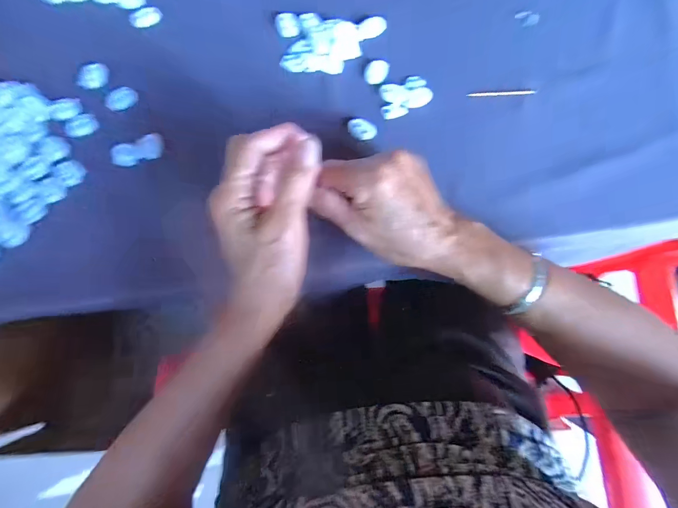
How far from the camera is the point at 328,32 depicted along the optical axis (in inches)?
12.16

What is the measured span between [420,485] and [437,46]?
43.5cm

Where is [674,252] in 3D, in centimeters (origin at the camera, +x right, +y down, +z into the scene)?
(56.6, -0.2, 55.9)

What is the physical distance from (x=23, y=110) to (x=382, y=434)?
16.41 inches

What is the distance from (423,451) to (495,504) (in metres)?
0.048

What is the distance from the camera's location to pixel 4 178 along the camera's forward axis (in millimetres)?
296

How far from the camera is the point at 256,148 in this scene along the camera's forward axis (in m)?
0.207

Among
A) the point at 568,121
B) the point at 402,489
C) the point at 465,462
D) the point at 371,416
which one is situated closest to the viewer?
the point at 402,489

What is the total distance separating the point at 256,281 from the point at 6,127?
0.970 ft

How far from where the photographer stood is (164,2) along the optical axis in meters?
0.333

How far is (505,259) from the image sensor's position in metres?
0.243

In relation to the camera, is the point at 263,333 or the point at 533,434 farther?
the point at 533,434

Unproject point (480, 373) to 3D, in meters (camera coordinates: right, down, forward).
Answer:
(0.156, 0.132, 0.364)

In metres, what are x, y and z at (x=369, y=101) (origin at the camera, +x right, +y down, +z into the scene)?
(0.028, -0.142, 0.307)

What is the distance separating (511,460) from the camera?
235 millimetres

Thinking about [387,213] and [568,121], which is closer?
[387,213]

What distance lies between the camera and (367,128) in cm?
30.0

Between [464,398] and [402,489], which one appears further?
[464,398]

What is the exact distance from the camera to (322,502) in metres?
0.199

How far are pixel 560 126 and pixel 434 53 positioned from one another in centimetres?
16.5

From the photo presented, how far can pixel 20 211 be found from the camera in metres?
0.291

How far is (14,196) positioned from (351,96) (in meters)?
0.316

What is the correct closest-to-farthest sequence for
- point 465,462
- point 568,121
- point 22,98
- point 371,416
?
point 465,462 < point 371,416 < point 22,98 < point 568,121
